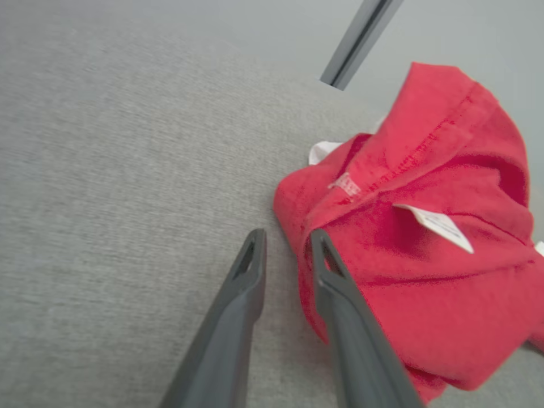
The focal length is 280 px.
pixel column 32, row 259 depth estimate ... 4.4 inches
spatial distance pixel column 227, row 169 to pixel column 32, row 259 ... 3.9 inches
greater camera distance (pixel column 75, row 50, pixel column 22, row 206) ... pixel column 75, row 50
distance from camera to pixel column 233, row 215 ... 6.1 inches
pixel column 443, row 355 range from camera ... 4.3 inches
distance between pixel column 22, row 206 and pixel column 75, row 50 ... 5.0 inches
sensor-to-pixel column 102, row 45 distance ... 8.1 inches
